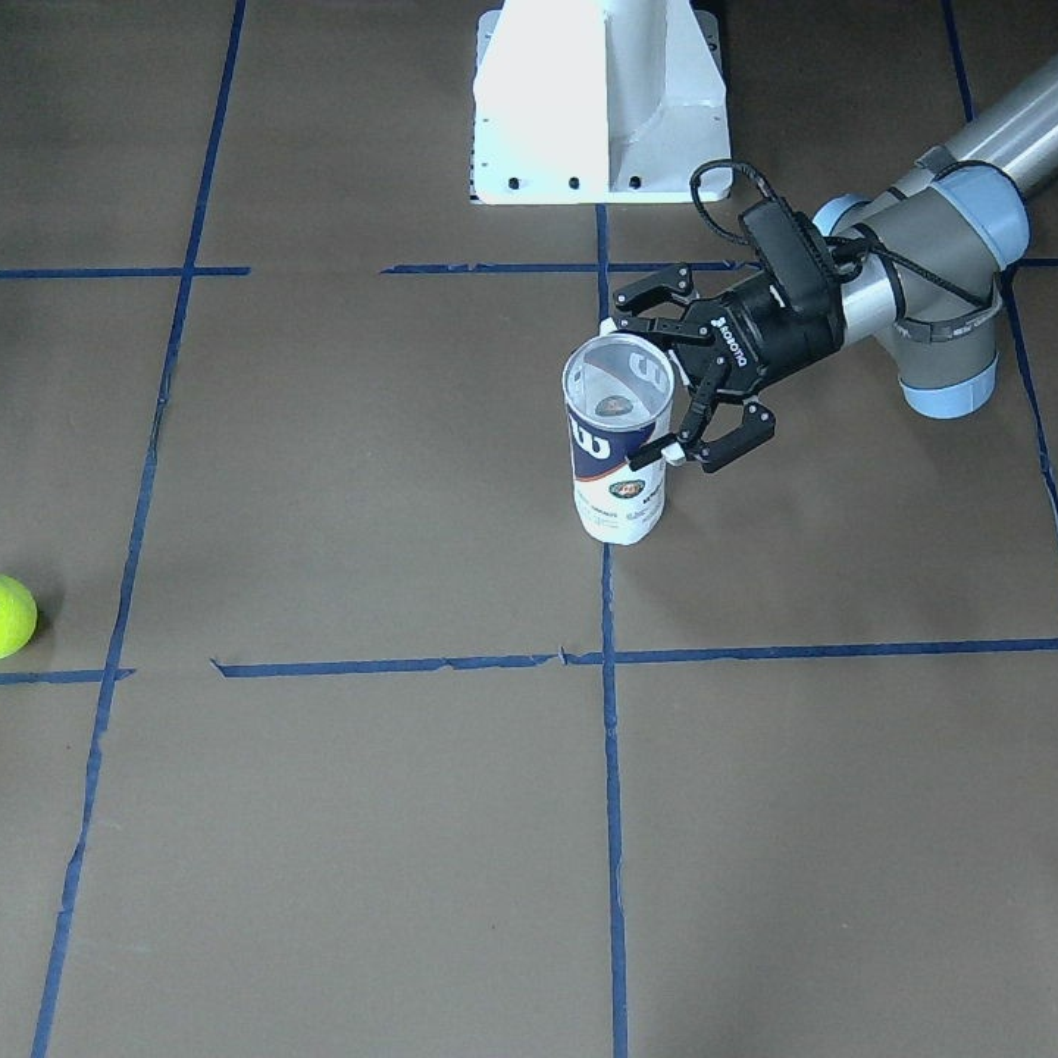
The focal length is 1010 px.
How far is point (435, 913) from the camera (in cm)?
75.1
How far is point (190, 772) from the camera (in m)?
0.782
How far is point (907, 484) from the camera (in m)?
0.915
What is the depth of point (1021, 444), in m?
0.934
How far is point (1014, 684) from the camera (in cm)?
84.2
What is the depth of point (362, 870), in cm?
76.0
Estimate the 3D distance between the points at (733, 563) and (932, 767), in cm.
23.4
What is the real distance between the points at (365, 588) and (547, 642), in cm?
16.0
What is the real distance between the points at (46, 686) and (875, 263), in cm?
71.4
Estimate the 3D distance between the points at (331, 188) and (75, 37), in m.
0.357
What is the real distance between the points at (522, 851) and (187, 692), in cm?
29.8
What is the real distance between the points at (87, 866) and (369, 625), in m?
0.266
